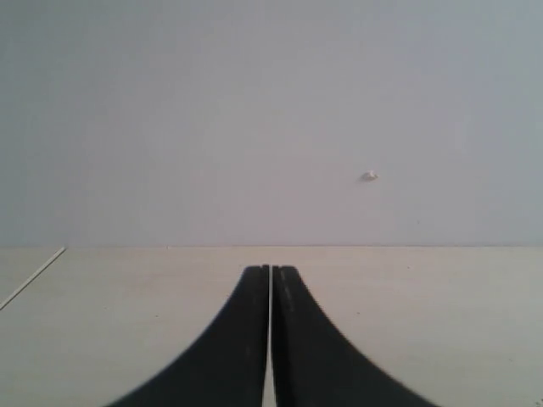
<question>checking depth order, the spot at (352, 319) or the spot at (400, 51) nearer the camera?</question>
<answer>The spot at (352, 319)</answer>
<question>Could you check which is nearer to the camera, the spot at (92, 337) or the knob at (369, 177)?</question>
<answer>The spot at (92, 337)</answer>
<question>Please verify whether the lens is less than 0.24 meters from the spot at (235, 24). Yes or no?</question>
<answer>No</answer>
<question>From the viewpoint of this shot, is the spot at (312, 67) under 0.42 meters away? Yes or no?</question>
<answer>No</answer>
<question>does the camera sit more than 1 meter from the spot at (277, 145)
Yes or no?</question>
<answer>No</answer>
